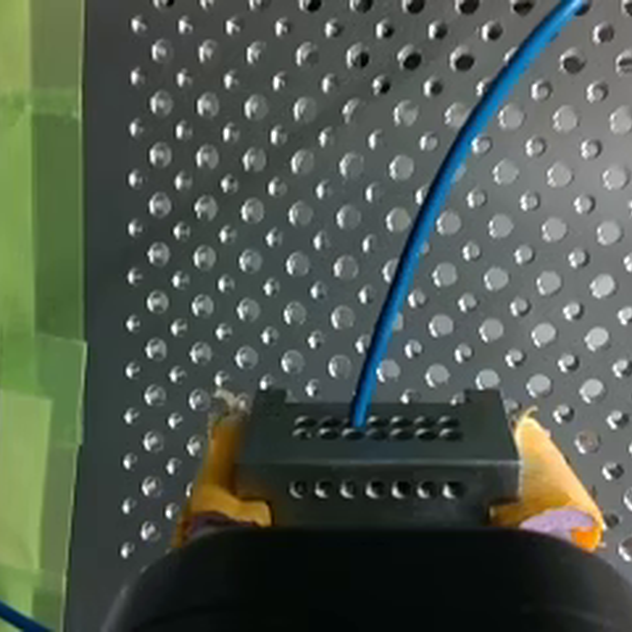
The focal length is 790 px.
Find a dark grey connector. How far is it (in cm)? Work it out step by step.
Position in the image: (377, 443)
Opposite edges: (235, 459), (517, 459)
Size in the image = 517 − 235 = 282 px
True size ≈ 4.4 cm
Depth = focal length × true size / size in the image = 790 × 4.4 / 282 = 12.3 cm
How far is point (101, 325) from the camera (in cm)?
34.2
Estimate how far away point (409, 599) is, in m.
0.084
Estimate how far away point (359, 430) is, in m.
0.131
